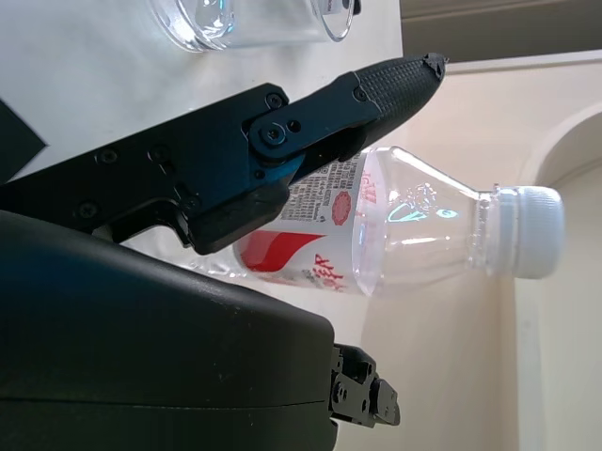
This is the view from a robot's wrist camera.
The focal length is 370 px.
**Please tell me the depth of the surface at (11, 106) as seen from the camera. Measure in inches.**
4.9 inches

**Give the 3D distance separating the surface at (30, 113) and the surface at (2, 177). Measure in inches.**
1.0 inches

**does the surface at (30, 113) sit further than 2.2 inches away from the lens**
yes

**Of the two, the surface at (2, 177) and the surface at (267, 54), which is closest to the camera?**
the surface at (2, 177)

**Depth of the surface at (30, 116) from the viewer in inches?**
5.2 inches

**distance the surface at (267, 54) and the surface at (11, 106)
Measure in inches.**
7.0 inches

